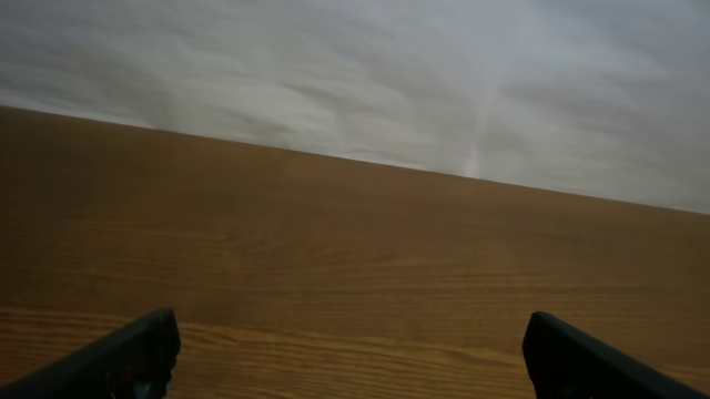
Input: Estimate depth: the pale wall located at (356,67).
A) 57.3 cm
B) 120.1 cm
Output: A) 57.3 cm
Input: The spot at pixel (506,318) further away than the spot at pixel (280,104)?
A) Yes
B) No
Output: B) No
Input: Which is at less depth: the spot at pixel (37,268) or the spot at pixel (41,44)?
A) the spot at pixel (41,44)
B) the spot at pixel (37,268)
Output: B) the spot at pixel (37,268)
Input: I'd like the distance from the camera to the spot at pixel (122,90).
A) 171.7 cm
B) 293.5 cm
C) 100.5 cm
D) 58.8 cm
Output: D) 58.8 cm
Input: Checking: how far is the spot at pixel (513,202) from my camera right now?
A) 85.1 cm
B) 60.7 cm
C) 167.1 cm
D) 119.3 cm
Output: B) 60.7 cm
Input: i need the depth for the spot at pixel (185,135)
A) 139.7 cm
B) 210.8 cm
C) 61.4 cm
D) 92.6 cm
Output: C) 61.4 cm
